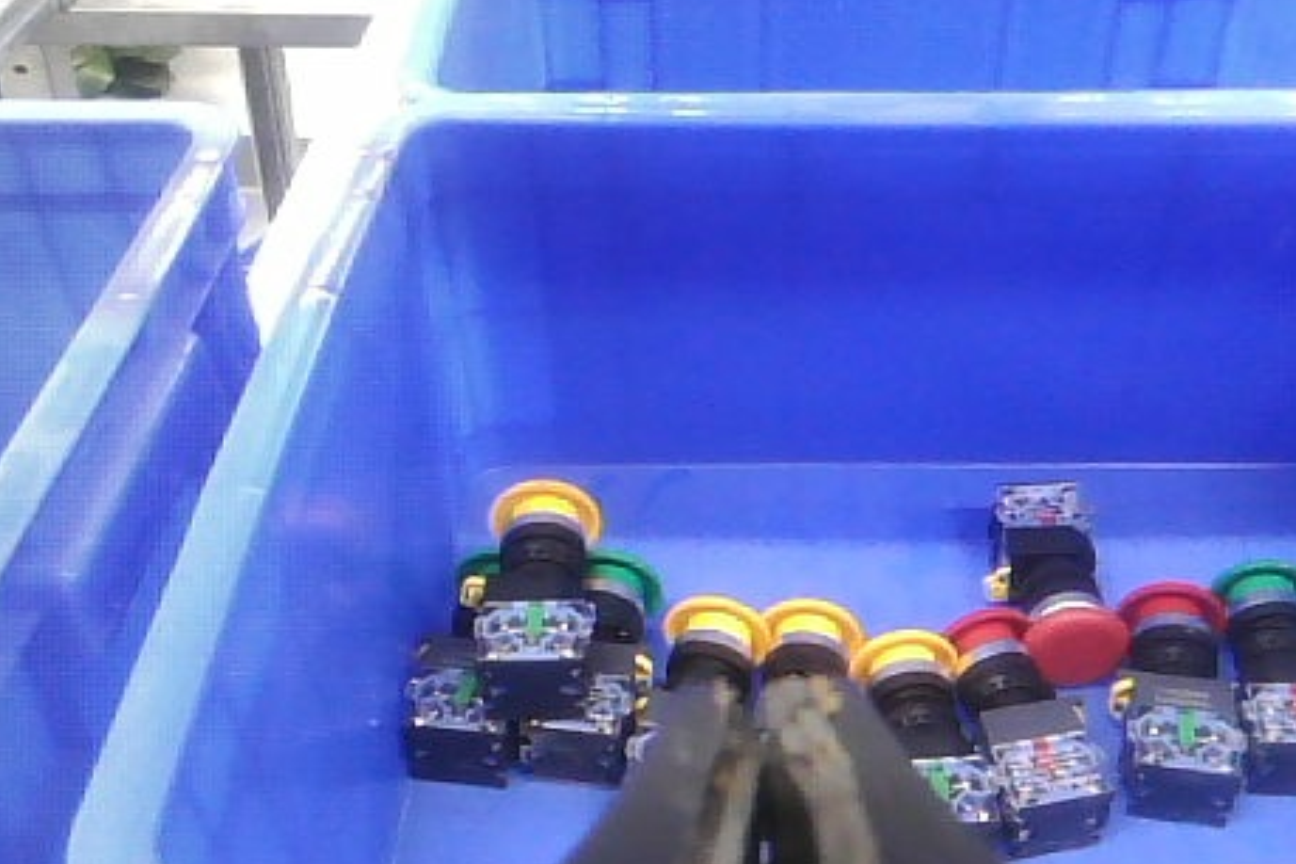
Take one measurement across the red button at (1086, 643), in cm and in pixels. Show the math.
Actual size ≈ 3.6 cm
Edges: (1023, 643), (1128, 643)
Apparent size = 1128 − 1023 = 105 px
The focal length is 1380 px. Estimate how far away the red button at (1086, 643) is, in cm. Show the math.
Distance from the camera = focal length × actual size ÷ apparent size = 1380 × 3.6 ÷ 105 = 47.3 cm
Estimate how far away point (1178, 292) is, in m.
0.527
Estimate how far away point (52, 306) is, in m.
0.522
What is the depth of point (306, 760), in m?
0.353
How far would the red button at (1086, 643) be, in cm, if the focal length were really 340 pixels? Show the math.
Distance from the camera = focal length × actual size ÷ apparent size = 340 × 3.6 ÷ 105 = 11.7 cm
